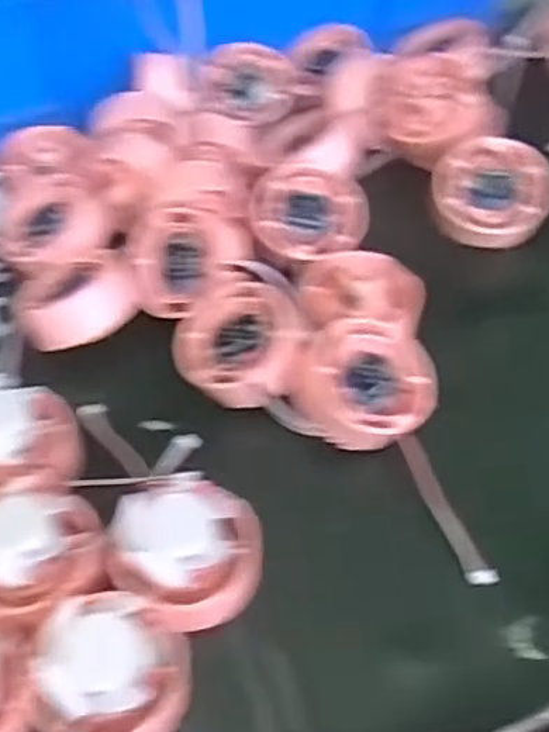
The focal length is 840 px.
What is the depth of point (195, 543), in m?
0.310
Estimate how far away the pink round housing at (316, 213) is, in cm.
45.0
